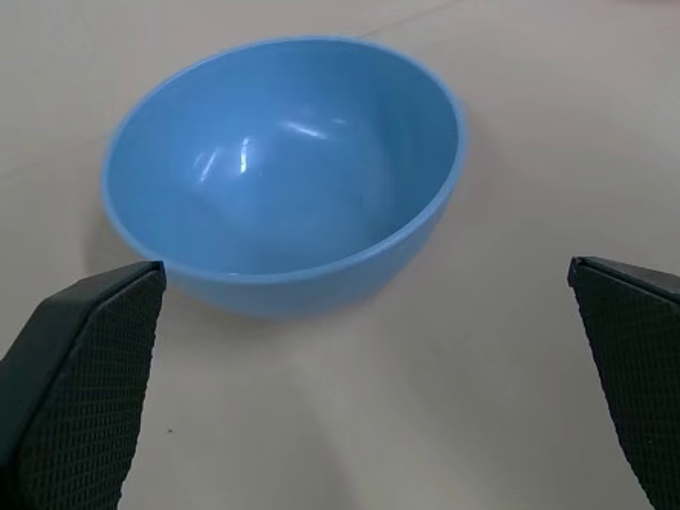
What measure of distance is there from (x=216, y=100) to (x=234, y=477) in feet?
0.54

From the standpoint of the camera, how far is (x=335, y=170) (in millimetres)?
272

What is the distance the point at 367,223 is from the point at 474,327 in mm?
62

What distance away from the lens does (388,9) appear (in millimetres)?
381

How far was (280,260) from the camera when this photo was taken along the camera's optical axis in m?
0.25

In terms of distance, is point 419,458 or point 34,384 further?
point 419,458

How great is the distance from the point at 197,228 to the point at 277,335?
0.06 meters

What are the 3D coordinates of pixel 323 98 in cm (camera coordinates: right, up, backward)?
(-0.8, 7.2, -27.5)

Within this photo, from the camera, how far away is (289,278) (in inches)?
7.28

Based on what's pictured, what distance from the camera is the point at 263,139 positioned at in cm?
28.6

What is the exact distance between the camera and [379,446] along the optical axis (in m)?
0.20

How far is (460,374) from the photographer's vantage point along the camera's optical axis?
0.701 ft

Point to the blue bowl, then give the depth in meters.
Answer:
[284, 170], 0.279 meters

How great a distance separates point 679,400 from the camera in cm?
7.6

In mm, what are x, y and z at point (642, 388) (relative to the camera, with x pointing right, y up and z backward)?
(41, -18, -84)

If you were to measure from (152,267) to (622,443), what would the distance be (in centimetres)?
7.7

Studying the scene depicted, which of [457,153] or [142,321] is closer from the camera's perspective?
[142,321]

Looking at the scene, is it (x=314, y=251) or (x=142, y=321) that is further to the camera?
(x=314, y=251)
